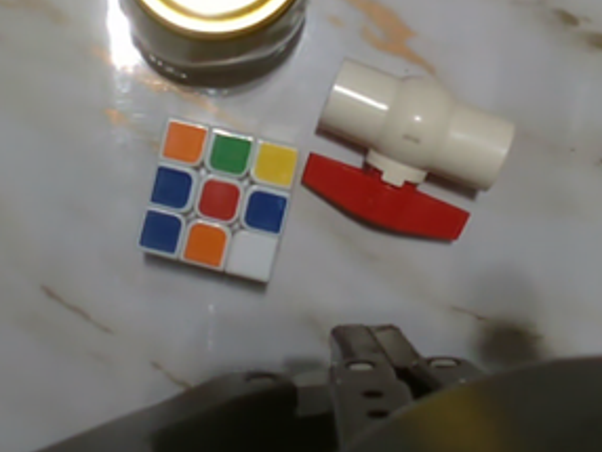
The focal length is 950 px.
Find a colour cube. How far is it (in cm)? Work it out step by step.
Position in the image: (217, 209)
Edges: (154, 184), (285, 216)
Size in the image = sqrt((285 - 154)**2 + (216 - 184)**2) = 135 px
Actual size ~ 5.3 cm
Distance = focal length * actual size / size in the image = 950 * 5.3 / 135 = 37.3 cm
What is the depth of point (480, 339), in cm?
42.3
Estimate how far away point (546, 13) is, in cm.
42.9
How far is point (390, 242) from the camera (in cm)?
42.5
